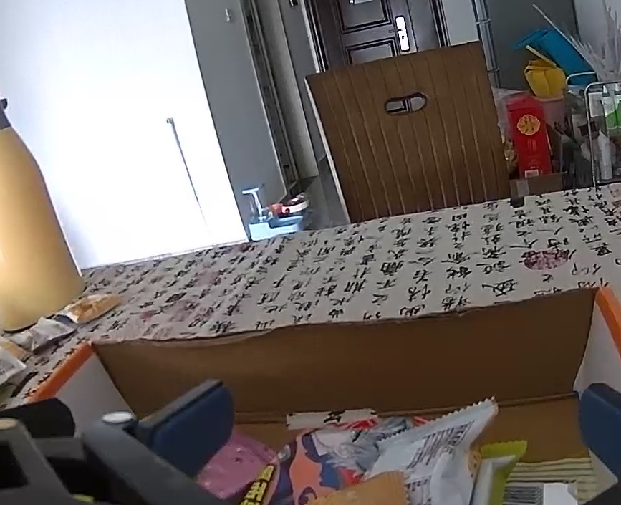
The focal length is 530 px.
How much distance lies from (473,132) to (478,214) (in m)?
0.59

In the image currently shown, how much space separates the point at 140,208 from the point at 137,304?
258.1 centimetres

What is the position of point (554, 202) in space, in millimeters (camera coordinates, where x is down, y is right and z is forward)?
(-57, 266, 541)

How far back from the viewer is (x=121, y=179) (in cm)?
298.0

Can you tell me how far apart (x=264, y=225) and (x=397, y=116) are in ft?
6.25

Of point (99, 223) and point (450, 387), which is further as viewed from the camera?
point (99, 223)

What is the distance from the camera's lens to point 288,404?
0.32 meters

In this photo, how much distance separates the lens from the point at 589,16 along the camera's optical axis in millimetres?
2174

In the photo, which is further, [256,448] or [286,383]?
[286,383]

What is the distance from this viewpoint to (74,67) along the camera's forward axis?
2772 mm

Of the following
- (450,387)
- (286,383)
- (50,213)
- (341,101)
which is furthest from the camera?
(341,101)

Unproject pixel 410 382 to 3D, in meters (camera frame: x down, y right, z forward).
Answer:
(0.072, 0.054, 0.285)

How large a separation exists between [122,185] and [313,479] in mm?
3030

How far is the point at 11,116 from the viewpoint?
9.856ft

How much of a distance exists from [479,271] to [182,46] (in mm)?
2556

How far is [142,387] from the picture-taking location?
1.142 feet

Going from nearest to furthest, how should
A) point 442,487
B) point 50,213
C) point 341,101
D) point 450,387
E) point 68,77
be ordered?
point 442,487, point 450,387, point 50,213, point 341,101, point 68,77

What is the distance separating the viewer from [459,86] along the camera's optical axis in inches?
42.84

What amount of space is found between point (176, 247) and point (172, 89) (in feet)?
2.98

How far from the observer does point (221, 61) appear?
2899 mm

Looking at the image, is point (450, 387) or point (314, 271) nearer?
point (450, 387)

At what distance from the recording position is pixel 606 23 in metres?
1.92

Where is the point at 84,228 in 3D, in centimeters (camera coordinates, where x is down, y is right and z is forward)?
(-15.5, -144.6, 318.3)
